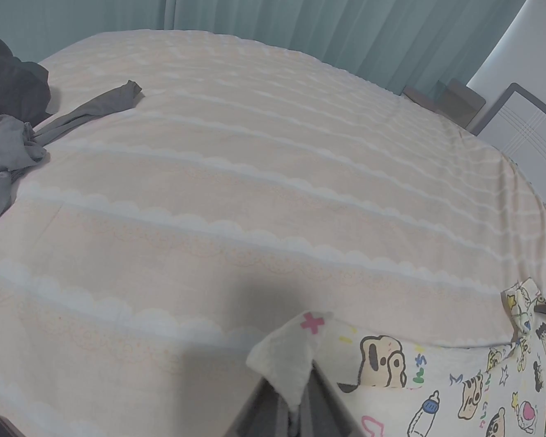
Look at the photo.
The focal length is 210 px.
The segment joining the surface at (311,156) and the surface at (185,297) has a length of 21 cm.
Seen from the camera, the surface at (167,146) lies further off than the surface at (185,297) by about 9 cm.
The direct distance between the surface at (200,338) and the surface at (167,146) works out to 19 cm.
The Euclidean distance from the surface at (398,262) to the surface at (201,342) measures 19 cm.
